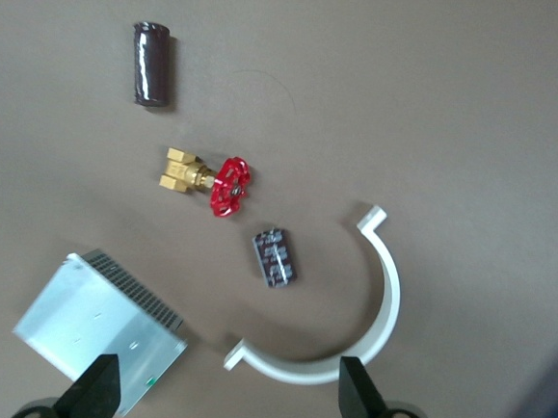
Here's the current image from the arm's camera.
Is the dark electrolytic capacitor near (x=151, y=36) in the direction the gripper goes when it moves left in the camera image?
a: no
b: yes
b: yes
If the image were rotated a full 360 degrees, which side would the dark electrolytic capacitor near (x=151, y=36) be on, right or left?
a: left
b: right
a: left
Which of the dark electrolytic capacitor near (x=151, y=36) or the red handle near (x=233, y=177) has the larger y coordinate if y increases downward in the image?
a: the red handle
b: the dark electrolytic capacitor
a: the red handle
